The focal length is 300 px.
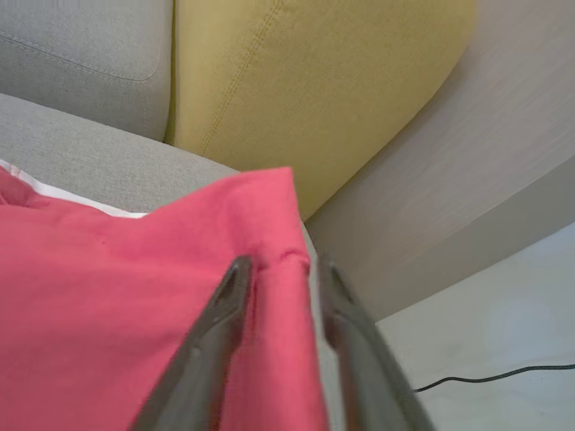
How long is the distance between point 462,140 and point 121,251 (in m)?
0.450

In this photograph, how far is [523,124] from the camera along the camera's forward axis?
37.3cm

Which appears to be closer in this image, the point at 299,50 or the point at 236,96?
the point at 299,50

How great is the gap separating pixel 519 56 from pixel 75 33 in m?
0.565

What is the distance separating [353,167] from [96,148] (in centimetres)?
39.7

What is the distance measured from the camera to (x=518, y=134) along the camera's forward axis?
14.84 inches

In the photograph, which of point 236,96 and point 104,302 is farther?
point 236,96

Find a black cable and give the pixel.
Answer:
(524, 369)

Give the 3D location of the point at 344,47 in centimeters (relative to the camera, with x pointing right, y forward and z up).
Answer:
(6.6, 35.9, 19.6)

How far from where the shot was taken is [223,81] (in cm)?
40.2

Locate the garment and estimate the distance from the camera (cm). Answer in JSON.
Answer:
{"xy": [45, 299], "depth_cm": 13.3}

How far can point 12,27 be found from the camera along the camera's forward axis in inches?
13.06

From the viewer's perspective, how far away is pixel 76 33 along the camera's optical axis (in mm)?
378

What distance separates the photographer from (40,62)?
1.147 ft

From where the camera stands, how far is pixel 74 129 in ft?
0.872

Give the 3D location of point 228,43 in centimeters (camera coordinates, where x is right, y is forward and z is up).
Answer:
(-7.5, 38.7, 21.8)

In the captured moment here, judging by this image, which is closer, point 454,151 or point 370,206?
point 454,151

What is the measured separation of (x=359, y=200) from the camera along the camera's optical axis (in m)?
0.551

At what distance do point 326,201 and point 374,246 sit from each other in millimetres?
139
